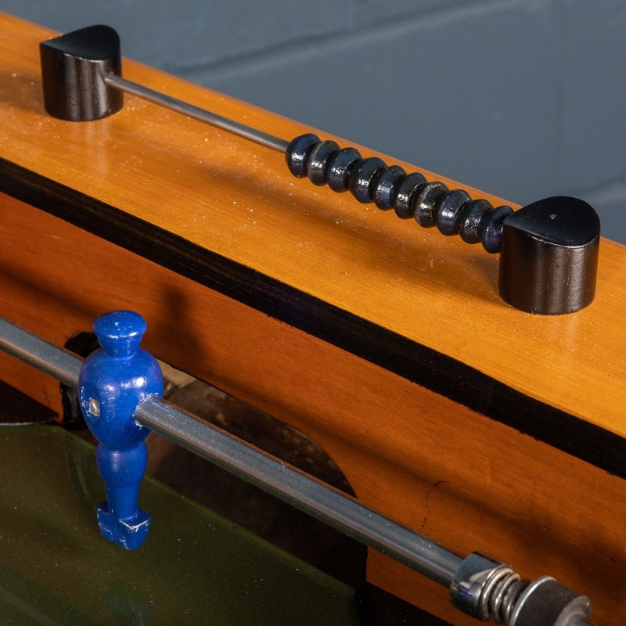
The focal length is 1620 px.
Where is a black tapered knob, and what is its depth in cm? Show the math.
Location: (550, 257)
Edges: (534, 311), (567, 197)
Apparent span = √((567 − 534)² + (311 − 197)²) = 119 px
True span ≈ 5.4 cm
Distance from the camera = focal length × true span / apparent span = 1620 × 5.4 / 119 = 73.5 cm
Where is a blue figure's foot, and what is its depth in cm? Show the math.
Location: (124, 527)
Edges: (98, 520), (147, 534)
Apparent span = √((147 − 98)² + (534 − 520)²) = 51 px
True span ≈ 2.5 cm
Distance from the camera = focal length × true span / apparent span = 1620 × 2.5 / 51 = 79.4 cm
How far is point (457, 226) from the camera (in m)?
0.767
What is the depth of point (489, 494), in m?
0.731
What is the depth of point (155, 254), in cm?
81.3
